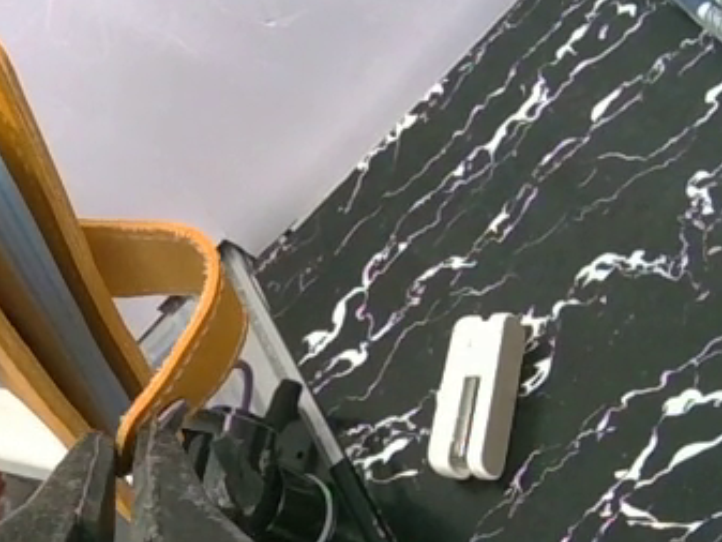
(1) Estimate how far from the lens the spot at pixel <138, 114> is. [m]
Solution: About 0.754 m
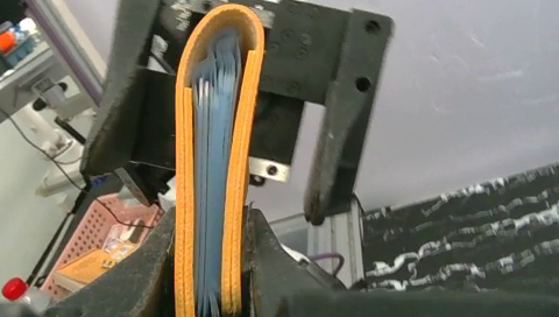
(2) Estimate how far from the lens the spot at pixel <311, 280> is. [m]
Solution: About 0.089 m
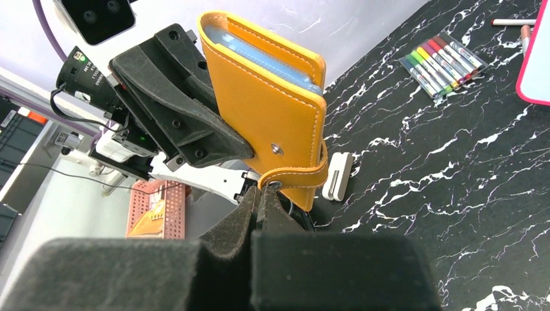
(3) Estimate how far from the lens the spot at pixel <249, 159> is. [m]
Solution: About 0.193 m
